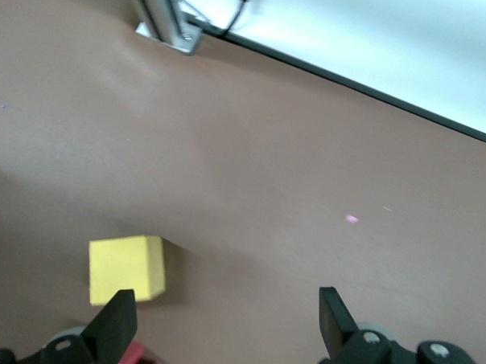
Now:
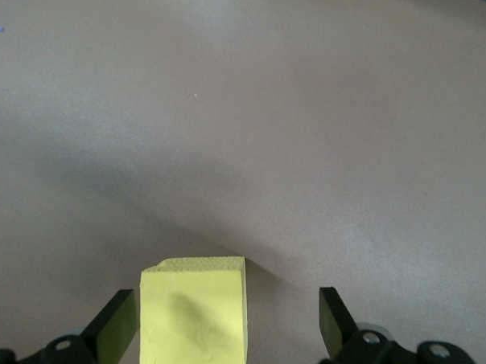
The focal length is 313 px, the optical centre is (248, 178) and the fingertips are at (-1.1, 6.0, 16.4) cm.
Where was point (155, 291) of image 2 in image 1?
[98, 252]
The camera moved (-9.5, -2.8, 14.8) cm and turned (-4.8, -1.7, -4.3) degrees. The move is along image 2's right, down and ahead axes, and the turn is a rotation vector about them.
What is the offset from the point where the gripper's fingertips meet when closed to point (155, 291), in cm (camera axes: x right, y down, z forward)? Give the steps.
Same point in image 1: (98, 252)
Lens distortion: small
Without the rotation = (98, 252) rotated by (4.8, 1.7, 4.3) degrees = (107, 213)
Disparity in y = 213 − 291 = -78 px
Pixels from centre = 213 − 178 = 35 px
Depth = (focal length × move down − pixels from centre × move ahead) ÷ disparity = (313 × (-2.8) − 35 × 14.8) ÷ (-78) = (-876.4 − 518) ÷ (-78) = -1394.4 ÷ (-78) = 17.9 cm
Right of the camera = (x − centre x) × depth ÷ focal length = (155 − 248) × 17.9 ÷ 313 = -5.3 cm
Down from the camera = (y − centre y) × depth ÷ focal length = (291 − 178) × 17.9 ÷ 313 = 6.5 cm
Offset = (right, down, depth) − fingertips = (-5.3, 6.5, 17.9) − (-1.1, 6.0, 16.4) = (-4.2, 0.5, 1.5) cm
Would the fingertips close on that exact spot? maybe
